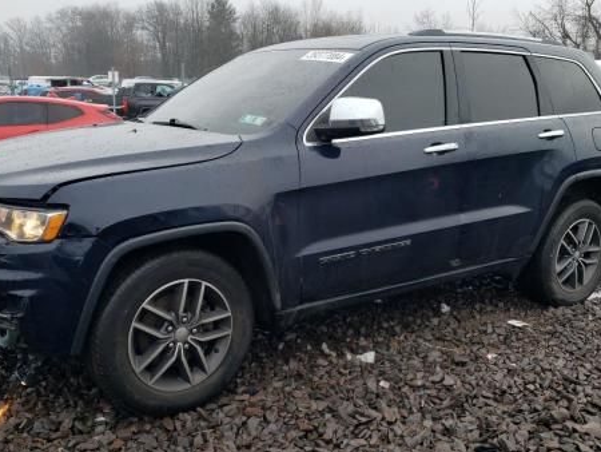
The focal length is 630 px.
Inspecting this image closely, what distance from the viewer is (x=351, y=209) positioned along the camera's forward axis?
333cm

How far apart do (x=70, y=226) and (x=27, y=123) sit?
7748 mm

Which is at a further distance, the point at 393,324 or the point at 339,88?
the point at 393,324

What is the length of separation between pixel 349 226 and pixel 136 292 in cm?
118

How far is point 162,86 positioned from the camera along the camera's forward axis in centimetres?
2498

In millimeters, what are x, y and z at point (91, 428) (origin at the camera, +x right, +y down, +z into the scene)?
(-986, 954, 2888)

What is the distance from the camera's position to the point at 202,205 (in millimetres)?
2832

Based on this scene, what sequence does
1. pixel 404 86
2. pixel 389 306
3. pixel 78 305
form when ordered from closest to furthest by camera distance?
1. pixel 78 305
2. pixel 404 86
3. pixel 389 306

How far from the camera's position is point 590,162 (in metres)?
4.41

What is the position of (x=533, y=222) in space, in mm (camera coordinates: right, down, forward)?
(1514, -20, 4202)

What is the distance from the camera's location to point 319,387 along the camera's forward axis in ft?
11.0

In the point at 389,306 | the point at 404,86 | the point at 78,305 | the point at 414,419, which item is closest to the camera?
the point at 78,305

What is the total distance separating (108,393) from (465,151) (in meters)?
2.39

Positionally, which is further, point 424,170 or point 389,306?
point 389,306

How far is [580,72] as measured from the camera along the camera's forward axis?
4.58 meters

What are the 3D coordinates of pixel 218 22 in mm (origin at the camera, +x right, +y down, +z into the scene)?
(-9179, -22644, 70336)

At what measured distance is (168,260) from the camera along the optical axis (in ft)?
9.28

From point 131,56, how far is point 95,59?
8508 mm

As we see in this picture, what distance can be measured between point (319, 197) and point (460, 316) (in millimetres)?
1705

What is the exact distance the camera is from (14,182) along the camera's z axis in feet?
8.50

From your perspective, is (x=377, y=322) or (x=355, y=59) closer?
(x=355, y=59)

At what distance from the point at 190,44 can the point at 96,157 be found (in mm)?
69406

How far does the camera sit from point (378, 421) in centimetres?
304
